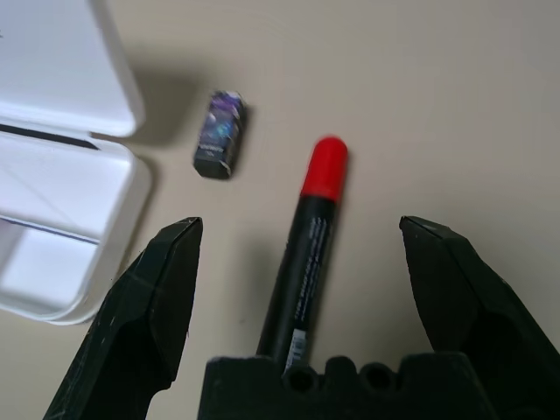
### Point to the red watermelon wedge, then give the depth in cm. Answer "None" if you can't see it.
None

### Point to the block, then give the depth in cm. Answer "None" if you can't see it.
219,135, 16.6cm

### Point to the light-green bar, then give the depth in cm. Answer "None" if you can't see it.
None

